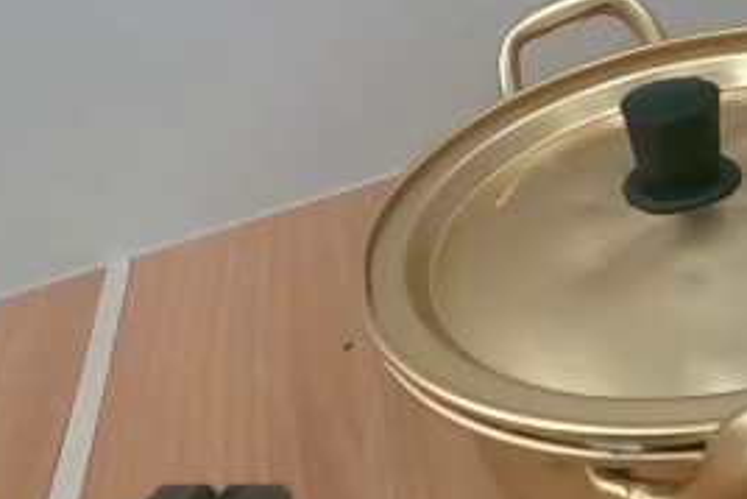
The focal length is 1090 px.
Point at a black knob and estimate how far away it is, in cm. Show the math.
Position in the image: (673, 115)
Edges: (679, 78), (683, 209)
Span in pixels = √((683 − 679)² + (209 − 78)²) = 131 px
True span ≈ 3.0 cm
Depth = focal length × true span / span in pixels = 1090 × 3.0 / 131 = 25.0 cm
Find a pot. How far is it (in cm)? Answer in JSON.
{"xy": [728, 282], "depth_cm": 22.7}
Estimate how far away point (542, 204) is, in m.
0.274
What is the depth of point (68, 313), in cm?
47.0
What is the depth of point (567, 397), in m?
0.219
